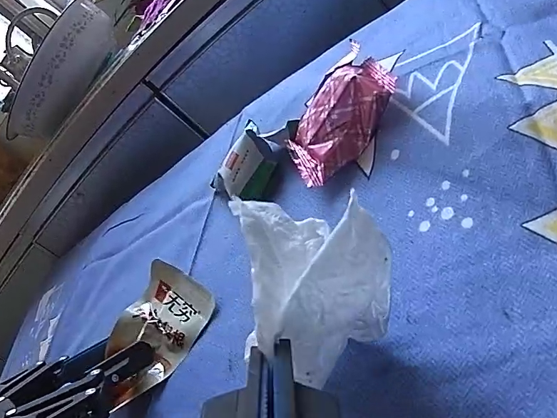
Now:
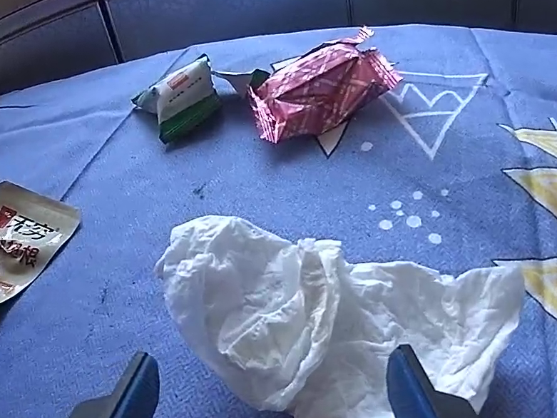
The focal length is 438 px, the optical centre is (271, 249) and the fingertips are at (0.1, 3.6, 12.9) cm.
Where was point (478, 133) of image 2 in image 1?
[478, 98]
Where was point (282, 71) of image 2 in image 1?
[306, 115]
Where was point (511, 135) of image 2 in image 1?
[510, 84]
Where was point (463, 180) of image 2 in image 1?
[478, 154]
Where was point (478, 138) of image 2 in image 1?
[480, 103]
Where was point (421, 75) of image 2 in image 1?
[423, 56]
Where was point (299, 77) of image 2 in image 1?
[318, 117]
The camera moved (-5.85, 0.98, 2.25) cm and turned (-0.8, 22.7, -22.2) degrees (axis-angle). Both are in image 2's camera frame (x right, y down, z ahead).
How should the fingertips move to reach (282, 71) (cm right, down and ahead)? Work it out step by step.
In image 1: (306, 115)
Lens distortion: small
With the camera's turn undone = (306, 115) rotated by (0.8, -22.7, 22.2) degrees = (184, 95)
Parallax in x = 184 − 282 = -98 px
Pixels from centre = 184 − 271 = -87 px
Depth = (focal length × move right − pixels from centre × move ahead) ÷ parallax = (438 × (-5.85) − (-87) × 2.25) ÷ (-98) = (-2562.3 − (-195.75)) ÷ (-98) = -2366.55 ÷ (-98) = 24.1 cm
Right of the camera ≈ 0.6 cm
Down from the camera ≈ -10.4 cm
From the fingertips = (right, down, depth) − fingertips = (0.6, -10.4, 24.1) − (0.1, 3.6, 12.9) = (0.5, -14.0, 11.2) cm
Is that point where the fingertips would close? no
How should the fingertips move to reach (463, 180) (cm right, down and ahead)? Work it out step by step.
In image 1: (478, 154)
Lens distortion: large, but it mostly cancels out here
With the camera's turn undone = (478, 154) rotated by (0.8, -22.7, 22.2) degrees = (314, 203)
Parallax in x = 314 − 463 = -149 px
Pixels from centre = 314 − 271 = 43 px
Depth = (focal length × move right − pixels from centre × move ahead) ÷ parallax = (438 × (-5.85) − 43 × 2.25) ÷ (-149) = (-2562.3 − 96.75) ÷ (-149) = -2659.05 ÷ (-149) = 17.8 cm
Right of the camera ≈ 8.5 cm
Down from the camera ≈ -3.0 cm
From the fingertips = (right, down, depth) − fingertips = (8.5, -3.0, 17.8) − (0.1, 3.6, 12.9) = (8.4, -6.6, 4.9) cm
Is that point where the fingertips would close? no
